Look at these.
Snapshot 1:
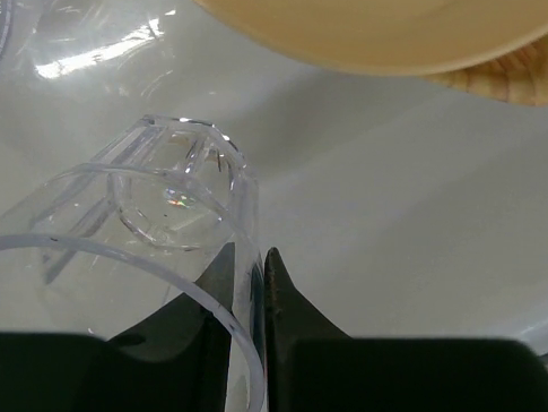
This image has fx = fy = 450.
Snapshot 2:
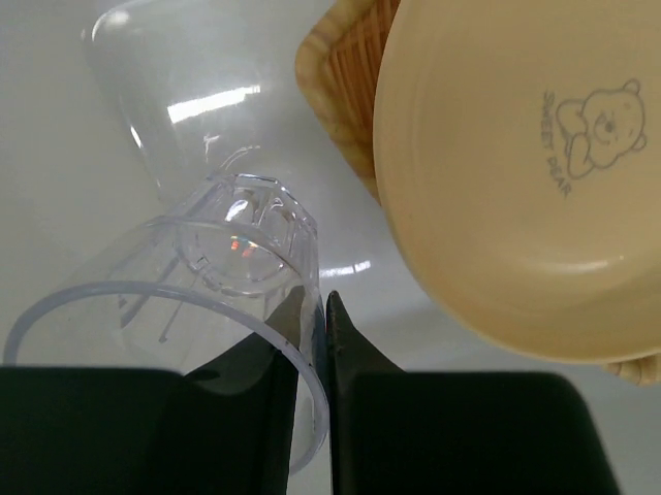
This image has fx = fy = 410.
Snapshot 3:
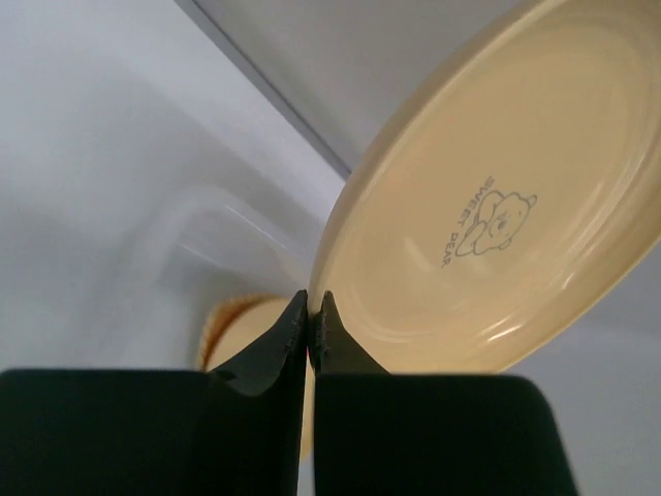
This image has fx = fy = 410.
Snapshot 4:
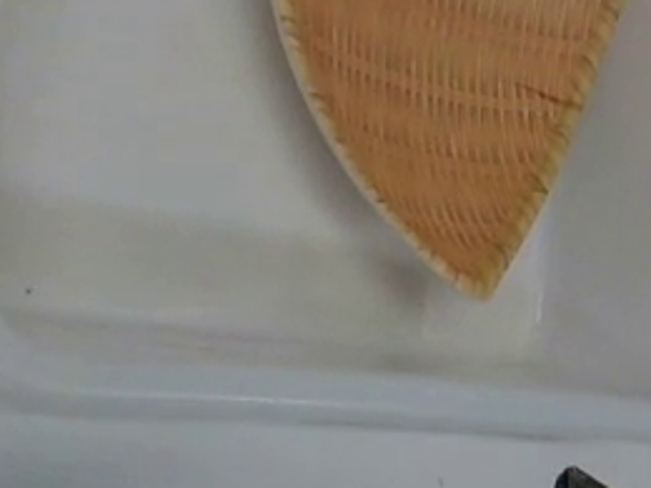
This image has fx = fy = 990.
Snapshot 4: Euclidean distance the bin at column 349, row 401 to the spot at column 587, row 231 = 26 cm
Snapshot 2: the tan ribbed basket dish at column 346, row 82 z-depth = 14 cm
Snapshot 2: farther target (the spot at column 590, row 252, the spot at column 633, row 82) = The spot at column 590, row 252
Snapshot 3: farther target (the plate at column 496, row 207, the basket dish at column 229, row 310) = The basket dish
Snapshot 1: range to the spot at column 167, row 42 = 20 cm
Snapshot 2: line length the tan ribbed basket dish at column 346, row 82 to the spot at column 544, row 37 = 8 cm
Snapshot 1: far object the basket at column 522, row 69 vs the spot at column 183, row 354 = The basket at column 522, row 69
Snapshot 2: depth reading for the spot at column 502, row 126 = 17 cm
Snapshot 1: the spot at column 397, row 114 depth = 23 cm
